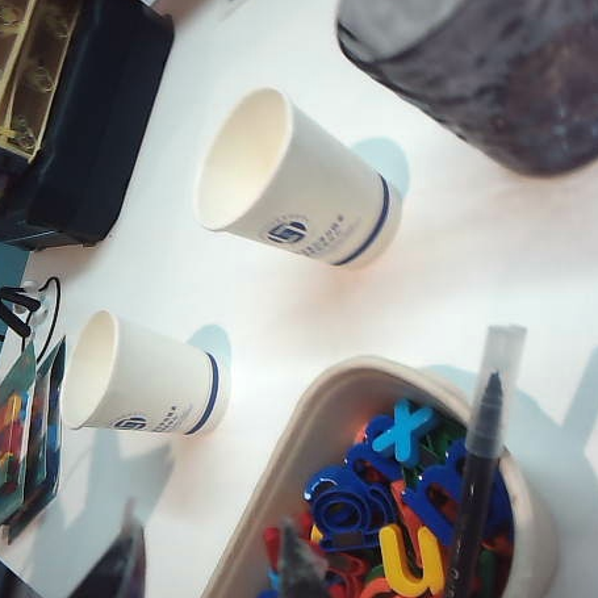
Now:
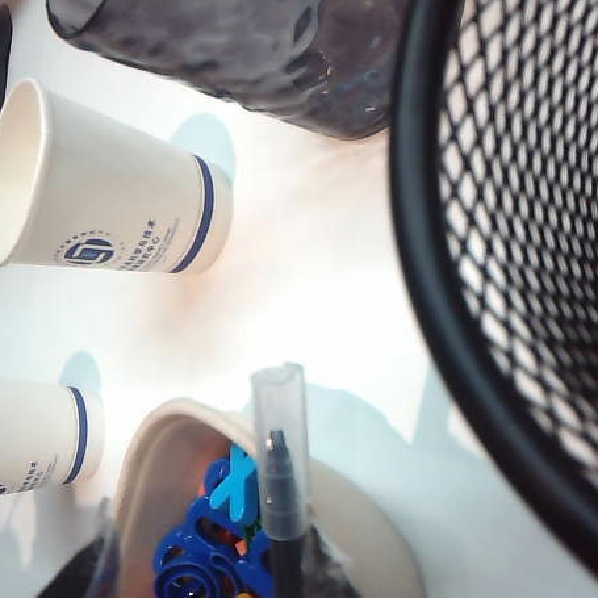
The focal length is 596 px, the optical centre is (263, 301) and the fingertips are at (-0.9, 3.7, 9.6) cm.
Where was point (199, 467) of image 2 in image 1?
[355, 422]
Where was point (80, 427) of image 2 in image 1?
[212, 386]
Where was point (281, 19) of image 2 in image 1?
[529, 73]
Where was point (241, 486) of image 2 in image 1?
[407, 436]
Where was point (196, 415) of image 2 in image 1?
[385, 369]
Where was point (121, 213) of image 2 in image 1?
[322, 205]
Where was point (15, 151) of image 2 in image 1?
[233, 142]
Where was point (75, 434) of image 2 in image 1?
[208, 391]
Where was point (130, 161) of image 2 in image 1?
[338, 165]
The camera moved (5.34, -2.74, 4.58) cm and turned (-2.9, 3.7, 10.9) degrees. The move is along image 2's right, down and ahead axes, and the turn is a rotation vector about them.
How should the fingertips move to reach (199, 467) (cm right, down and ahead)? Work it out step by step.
Match in image 1: (355, 422)
Lens distortion: small
Without the rotation = (355, 422) rotated by (2.9, -3.7, -10.9) degrees = (334, 375)
Shift in x = 334 − 199 = 135 px
Pixels from centre = 334 − 263 = 71 px
Depth = (focal length × move right − pixels from centre × move ahead) ÷ shift = (596 × 5.34 − 71 × 4.58) ÷ 135 = (3182.64 − 325.18) ÷ 135 = 2857.46 ÷ 135 = 21.2 cm
Right of the camera = (x − centre x) × depth ÷ focal length = (199 − 263) × 21.2 ÷ 596 = -2.3 cm
Down from the camera = (y − centre y) × depth ÷ focal length = (467 − 301) × 21.2 ÷ 596 = 5.9 cm
From the fingertips = (right, down, depth) − fingertips = (-2.3, 5.9, 21.2) − (-0.9, 3.7, 9.6) = (-1.4, 2.2, 11.6) cm
Between the fingers? no
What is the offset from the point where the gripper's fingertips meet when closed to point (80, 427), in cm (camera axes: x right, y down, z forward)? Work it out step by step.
Match in image 1: (212, 386)
Lens distortion: small
Without the rotation = (212, 386) rotated by (2.9, -3.7, -10.9) degrees = (188, 368)
Shift in x = 188 − 80 = 108 px
Pixels from centre = 188 − 263 = -75 px
Depth = (focal length × move right − pixels from centre × move ahead) ÷ shift = (596 × 5.34 − (-75) × 4.58) ÷ 108 = (3182.64 − (-343.5)) ÷ 108 = 3526.14 ÷ 108 = 32.6 cm
Right of the camera = (x − centre x) × depth ÷ focal length = (80 − 263) × 32.6 ÷ 596 = -10.0 cm
Down from the camera = (y − centre y) × depth ÷ focal length = (427 − 301) × 32.6 ÷ 596 = 6.9 cm
From the fingertips = (right, down, depth) − fingertips = (-10.0, 6.9, 32.6) − (-0.9, 3.7, 9.6) = (-9.1, 3.2, 23.0) cm
Between the fingers? no
